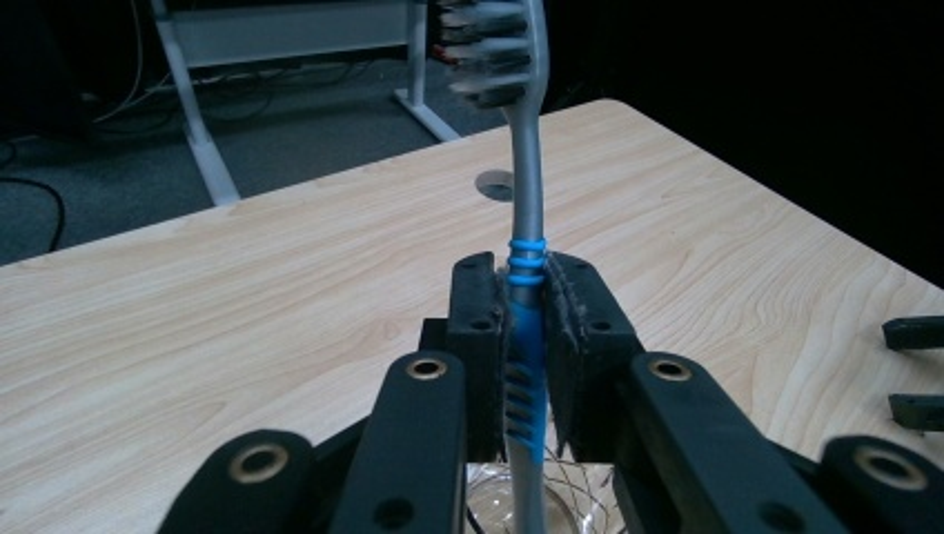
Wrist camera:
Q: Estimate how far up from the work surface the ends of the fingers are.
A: 17.7 cm
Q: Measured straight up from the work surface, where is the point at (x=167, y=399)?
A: 0.0 cm
